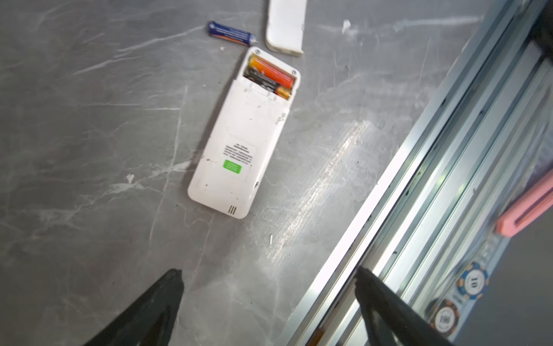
If a horizontal line swept down the image from its top edge, which would it touch first, the bluish battery @ <232, 33> or the black-and-gold battery @ <266, 85>?
=> the bluish battery
Treated as a south-up map, would the black-and-gold battery @ <266, 85> lie to the south of the bluish battery @ <232, 33>?
=> no
